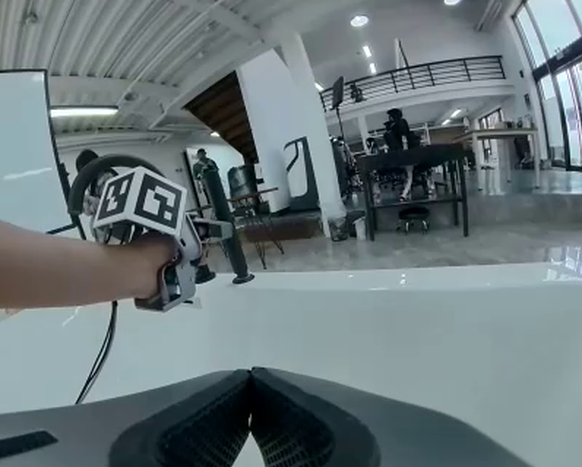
camera-to-point (170, 287) distance	0.8 feet
front-most of point (351, 248), point (299, 325)	point (299, 325)
point (331, 116) camera distance	24.8 feet
point (337, 243)–point (170, 287) distance	7.9 feet
camera proximity point (337, 243) vs point (157, 122)	point (337, 243)
point (331, 116) distance from point (358, 248)	22.3 feet
point (358, 248) z-depth	7.5 feet
